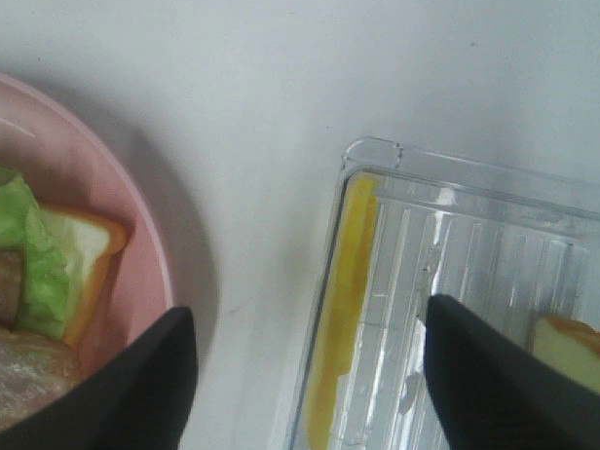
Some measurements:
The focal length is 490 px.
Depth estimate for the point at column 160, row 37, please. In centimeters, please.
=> Estimated at 21.6 cm.
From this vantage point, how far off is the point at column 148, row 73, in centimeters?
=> Looks like 21.6 cm.
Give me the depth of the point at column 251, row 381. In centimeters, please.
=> I'd estimate 22.2 cm.
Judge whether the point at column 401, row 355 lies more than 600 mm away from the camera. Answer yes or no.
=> no
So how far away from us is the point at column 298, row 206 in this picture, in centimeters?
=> I'd estimate 22.1 cm.
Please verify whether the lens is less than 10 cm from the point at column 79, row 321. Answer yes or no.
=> no
